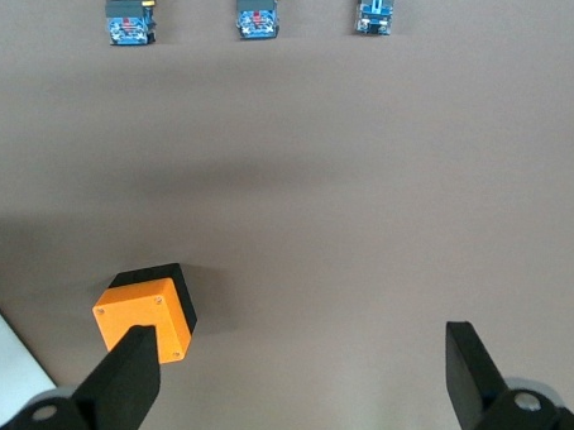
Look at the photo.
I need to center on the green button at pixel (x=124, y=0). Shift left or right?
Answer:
left
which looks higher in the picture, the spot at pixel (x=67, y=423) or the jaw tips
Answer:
the jaw tips
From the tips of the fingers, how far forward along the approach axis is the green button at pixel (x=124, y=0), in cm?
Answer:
28.2
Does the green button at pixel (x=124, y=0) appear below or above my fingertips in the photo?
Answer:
above
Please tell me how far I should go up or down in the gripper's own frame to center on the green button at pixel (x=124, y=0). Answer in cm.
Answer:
16.2 up
